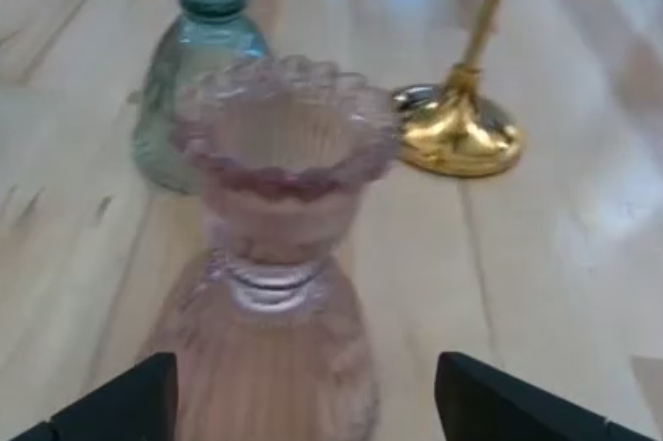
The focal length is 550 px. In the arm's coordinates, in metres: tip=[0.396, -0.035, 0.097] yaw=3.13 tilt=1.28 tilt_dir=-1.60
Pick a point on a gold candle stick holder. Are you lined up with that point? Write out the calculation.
Gold candle stick holder: pixel (461, 135)
Spot straight below the gripper: (311, 381)
Gap right in the image ≈ 0.077 m
Gap up in the image ≈ 0.151 m
Image right, in the arm's axes = (cos(yaw), sin(yaw)) = (cos(3.13), sin(3.13)) = (-1.000, 0.012)
Image up, in the arm's axes = (-sin(yaw), cos(yaw)) = (-0.012, -1.000)
Move = gap right * image right + gap up * image up = 0.077 * (-1.000, 0.012) + 0.151 * (-0.012, -1.000) = (-0.079, -0.150) m
Goal = tip + move = (0.396, -0.035) + (-0.079, -0.150) = (0.317, -0.185) m
Distance to move = sqrt((-0.079)^2 + (-0.150)^2) = 0.170 m
Lined up (within 0.02 m)? 0.170 >= 0.02, so no
